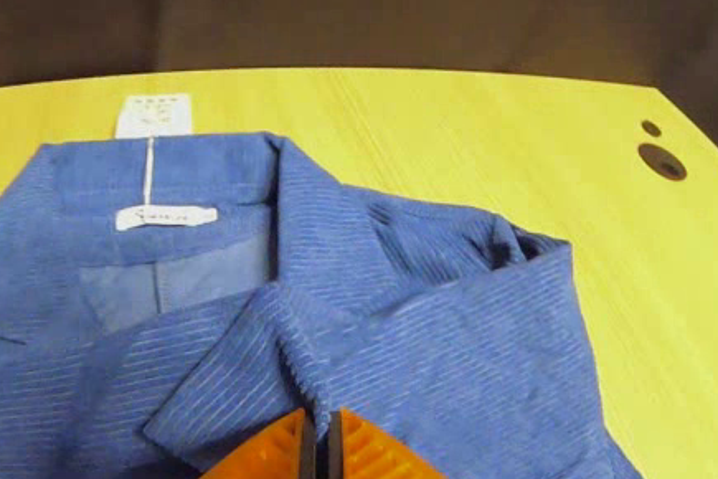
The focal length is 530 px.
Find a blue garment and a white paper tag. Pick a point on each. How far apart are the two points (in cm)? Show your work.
Blue garment: at (27, 375), depth: about 19.2 cm
White paper tag: at (144, 215), depth: about 26.0 cm
Offset in the image plane: about 8.6 cm
Depth offset = 26.0 - 19.2 = 6.8 cm
Distance = sqrt(offset in the image plane^2 + depth offset^2) = sqrt(8.6^2 + 6.8^2) = 11.0 cm
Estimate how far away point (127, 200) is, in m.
0.265
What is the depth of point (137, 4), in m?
0.306
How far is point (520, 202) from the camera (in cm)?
34.8
